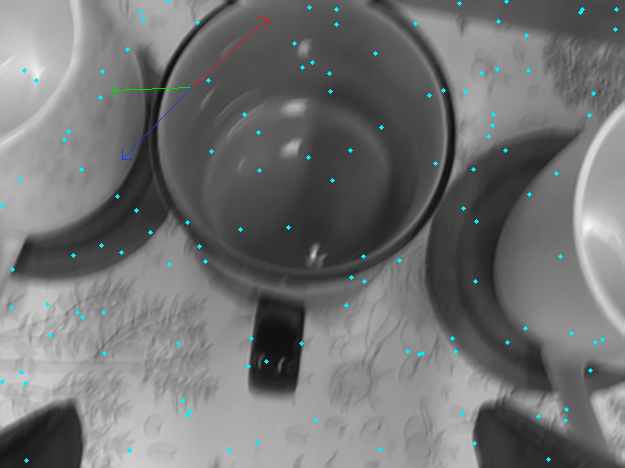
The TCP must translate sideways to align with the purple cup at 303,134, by 9 mm to the right.
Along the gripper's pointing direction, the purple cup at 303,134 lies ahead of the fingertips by 163 mm.
